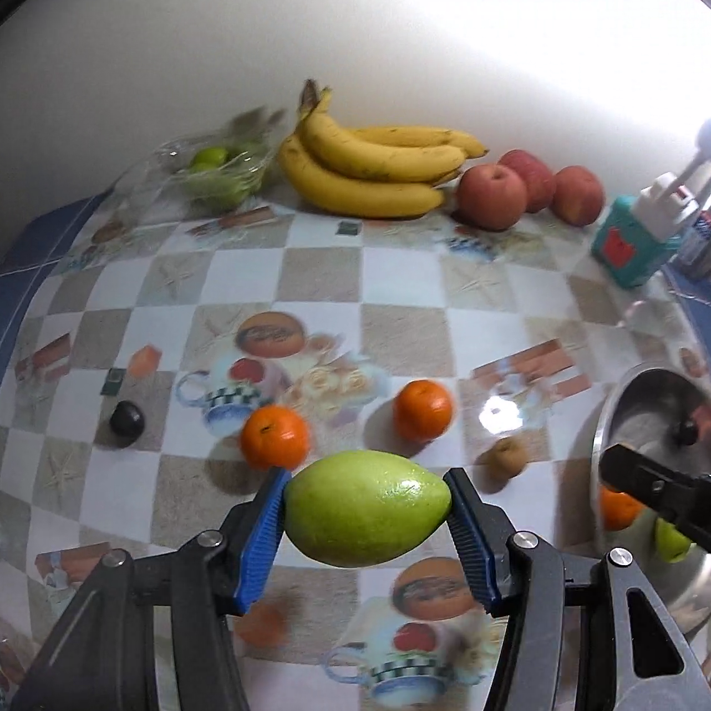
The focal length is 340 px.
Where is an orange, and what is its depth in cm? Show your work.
Position in the image: (275, 437)
Edge pixels: (239, 438), (309, 437)
Span in pixels = √((309 - 239)² + (438 - 437)²) = 70 px
Actual span ≈ 3.9 cm
Distance from the camera = focal length × actual span / span in pixels = 340 × 3.9 / 70 = 18.9 cm
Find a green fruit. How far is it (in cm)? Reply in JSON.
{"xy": [358, 507], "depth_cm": 9.2}
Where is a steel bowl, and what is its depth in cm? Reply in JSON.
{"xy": [641, 412], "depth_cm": 22.1}
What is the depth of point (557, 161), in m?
0.337
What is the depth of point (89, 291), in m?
0.251
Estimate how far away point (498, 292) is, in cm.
26.8
